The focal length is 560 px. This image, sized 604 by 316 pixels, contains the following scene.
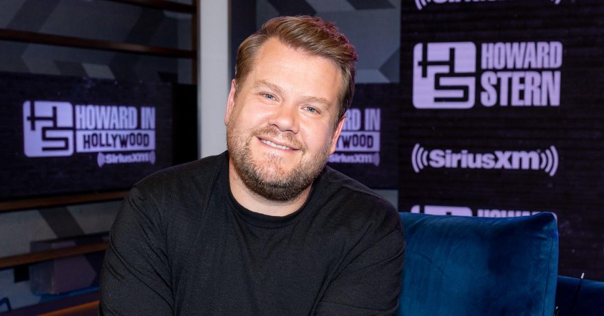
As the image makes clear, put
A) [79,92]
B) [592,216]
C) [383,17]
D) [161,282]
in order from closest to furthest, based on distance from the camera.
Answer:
[161,282] → [592,216] → [79,92] → [383,17]

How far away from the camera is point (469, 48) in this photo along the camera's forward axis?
9.48ft

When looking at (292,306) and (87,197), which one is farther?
(87,197)

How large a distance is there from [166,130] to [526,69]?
96.0 inches

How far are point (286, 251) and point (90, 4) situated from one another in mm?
3227

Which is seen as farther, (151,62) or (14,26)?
(151,62)

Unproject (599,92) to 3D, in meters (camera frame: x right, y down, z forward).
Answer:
(1.45, -0.32, 2.72)

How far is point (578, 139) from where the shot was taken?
2758 millimetres

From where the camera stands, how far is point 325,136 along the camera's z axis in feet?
4.71

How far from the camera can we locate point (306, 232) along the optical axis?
1361 mm

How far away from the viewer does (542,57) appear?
279 cm

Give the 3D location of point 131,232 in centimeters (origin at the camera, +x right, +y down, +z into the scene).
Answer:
(-39, 17, 127)

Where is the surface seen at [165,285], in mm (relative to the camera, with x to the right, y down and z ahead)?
(-317, 294, 1293)

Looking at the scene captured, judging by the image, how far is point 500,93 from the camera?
2857 millimetres

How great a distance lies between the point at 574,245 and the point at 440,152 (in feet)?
2.61

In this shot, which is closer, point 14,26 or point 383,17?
point 14,26

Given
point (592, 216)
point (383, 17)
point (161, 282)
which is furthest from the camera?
point (383, 17)

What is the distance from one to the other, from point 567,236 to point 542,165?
37 cm

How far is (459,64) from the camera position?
2904 millimetres

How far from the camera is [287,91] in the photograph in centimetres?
138

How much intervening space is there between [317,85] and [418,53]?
171 centimetres

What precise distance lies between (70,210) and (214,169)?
108 inches

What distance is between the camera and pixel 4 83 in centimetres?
310
